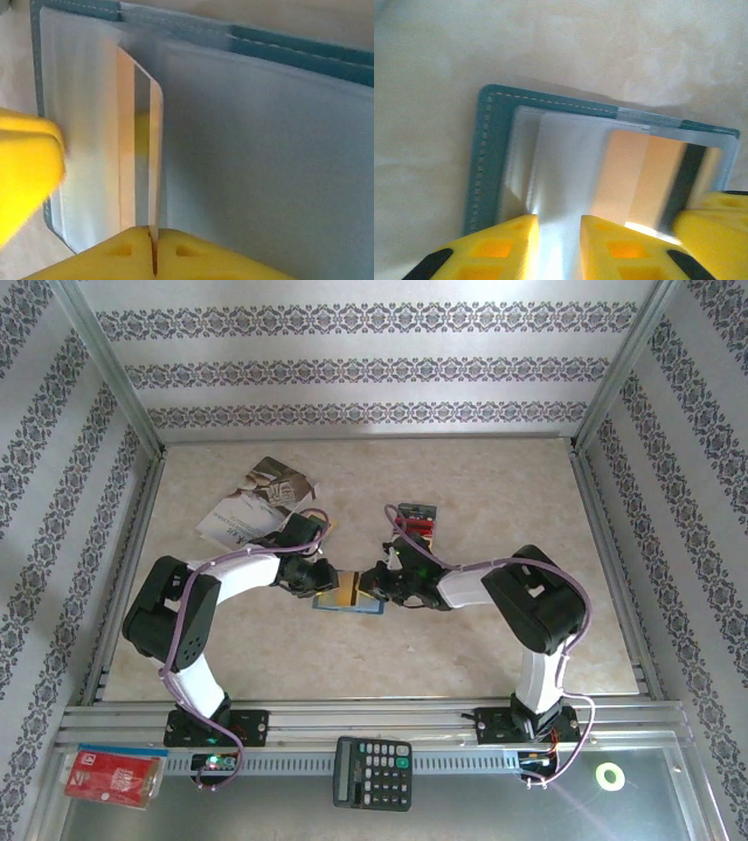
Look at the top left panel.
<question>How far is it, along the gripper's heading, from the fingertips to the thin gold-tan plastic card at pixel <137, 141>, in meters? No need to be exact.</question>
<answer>0.03 m</answer>
